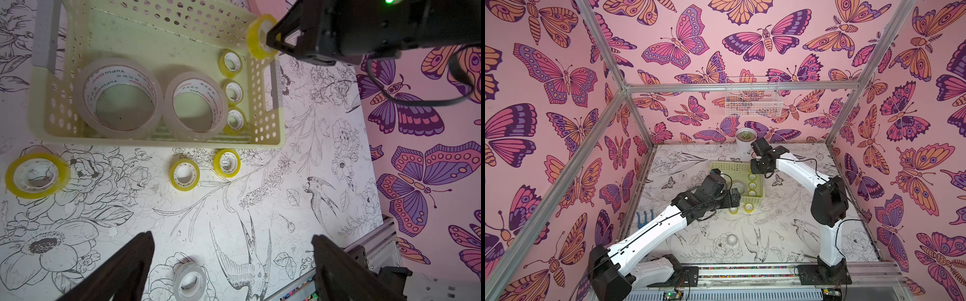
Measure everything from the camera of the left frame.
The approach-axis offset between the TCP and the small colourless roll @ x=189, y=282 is 8.2cm.
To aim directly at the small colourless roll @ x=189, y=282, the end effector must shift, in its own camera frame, down.
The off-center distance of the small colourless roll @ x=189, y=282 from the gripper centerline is 6.7cm to the left.
